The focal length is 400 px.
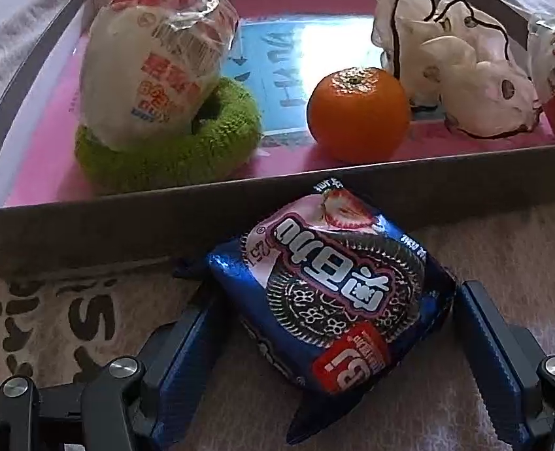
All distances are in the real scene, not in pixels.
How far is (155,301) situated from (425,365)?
0.086 metres

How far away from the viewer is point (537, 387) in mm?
64

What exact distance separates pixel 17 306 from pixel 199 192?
0.084 m

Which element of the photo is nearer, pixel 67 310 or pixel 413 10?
pixel 67 310

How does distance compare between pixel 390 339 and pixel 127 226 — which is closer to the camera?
pixel 390 339

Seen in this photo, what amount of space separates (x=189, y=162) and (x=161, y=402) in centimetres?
8.2

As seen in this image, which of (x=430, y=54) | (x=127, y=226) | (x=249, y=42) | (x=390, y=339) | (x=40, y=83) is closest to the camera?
(x=390, y=339)

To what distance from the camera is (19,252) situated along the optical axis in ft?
0.380

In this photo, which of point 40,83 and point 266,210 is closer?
point 266,210

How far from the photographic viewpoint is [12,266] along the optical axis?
0.397 feet

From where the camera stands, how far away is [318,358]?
0.297ft

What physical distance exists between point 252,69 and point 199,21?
8.4cm

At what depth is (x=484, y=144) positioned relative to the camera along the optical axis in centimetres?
16.1

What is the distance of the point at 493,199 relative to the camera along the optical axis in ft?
0.450

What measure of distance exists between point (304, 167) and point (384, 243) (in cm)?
6.4

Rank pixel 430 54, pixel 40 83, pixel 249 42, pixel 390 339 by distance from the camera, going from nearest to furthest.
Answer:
pixel 390 339
pixel 430 54
pixel 40 83
pixel 249 42

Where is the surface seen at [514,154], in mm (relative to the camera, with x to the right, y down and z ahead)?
(80, -23, 119)

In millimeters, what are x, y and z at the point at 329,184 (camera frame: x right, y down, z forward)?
(15, -12, 114)

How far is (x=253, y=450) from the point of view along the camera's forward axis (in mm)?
98

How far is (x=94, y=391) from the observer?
7.4cm

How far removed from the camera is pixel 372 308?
0.095 meters

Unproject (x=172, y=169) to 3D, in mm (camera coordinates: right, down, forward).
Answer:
(-35, -18, 132)

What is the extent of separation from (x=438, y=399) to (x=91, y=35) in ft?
0.527
